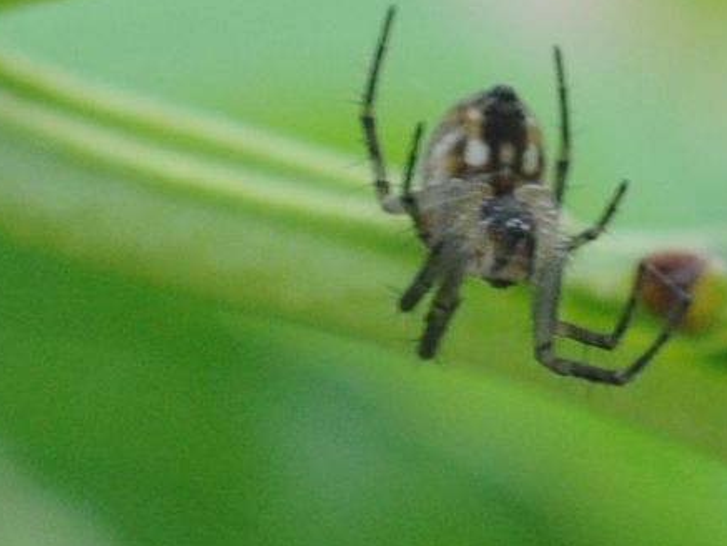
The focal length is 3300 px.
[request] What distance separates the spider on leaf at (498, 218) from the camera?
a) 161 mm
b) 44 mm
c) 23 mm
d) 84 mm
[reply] d
